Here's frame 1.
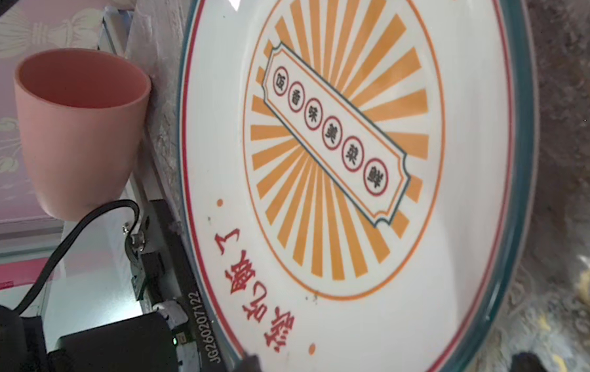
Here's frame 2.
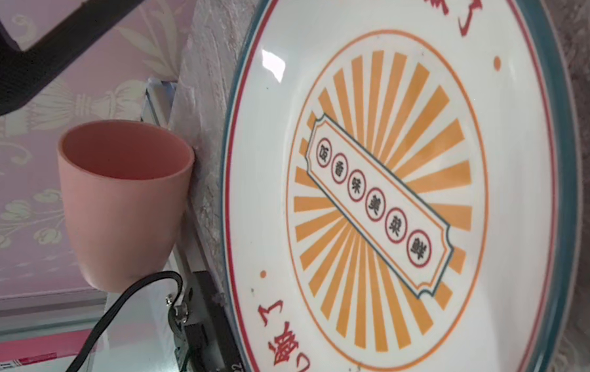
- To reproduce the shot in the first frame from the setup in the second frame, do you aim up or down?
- down
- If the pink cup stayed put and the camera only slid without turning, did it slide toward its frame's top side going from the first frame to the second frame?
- yes
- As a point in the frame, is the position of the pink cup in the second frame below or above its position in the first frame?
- below
